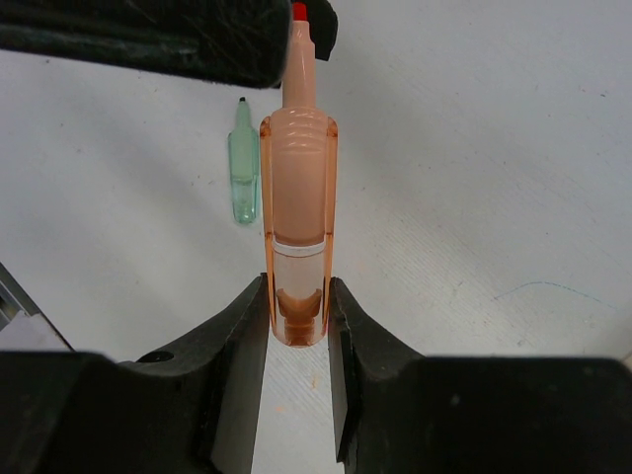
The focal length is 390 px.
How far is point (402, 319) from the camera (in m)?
0.323
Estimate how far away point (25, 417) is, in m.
0.031
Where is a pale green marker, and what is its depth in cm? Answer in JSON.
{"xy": [244, 137], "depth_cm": 34.4}
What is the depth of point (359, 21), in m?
0.351
